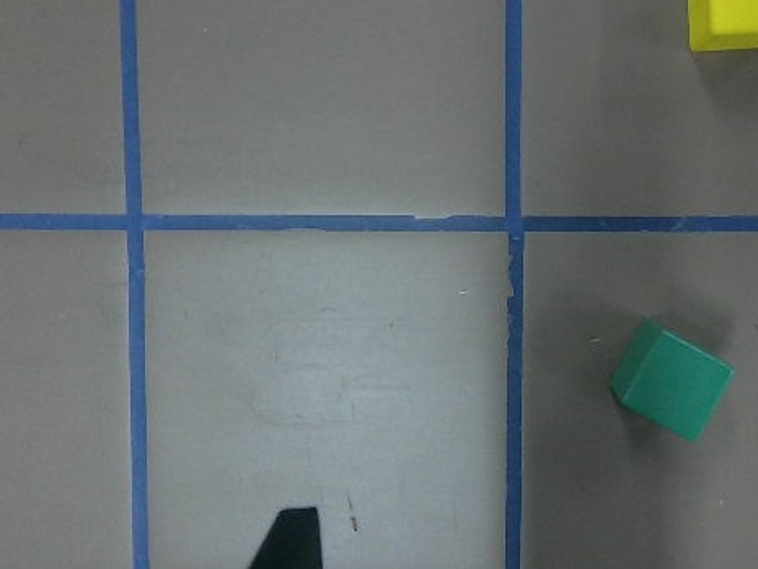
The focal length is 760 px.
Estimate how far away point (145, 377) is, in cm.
47.9
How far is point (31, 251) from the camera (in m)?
0.47
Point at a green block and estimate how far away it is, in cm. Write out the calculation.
Position in the image: (669, 380)
Edge pixels: (624, 355), (714, 405)
Size in pixels = sqrt((714 - 624)^2 + (405 - 355)^2) = 103 px
Physical size: about 6.0 cm
Distance from the camera = focal length * physical size / size in pixels = 760 * 6.0 / 103 = 44.3 cm
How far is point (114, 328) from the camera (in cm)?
47.7
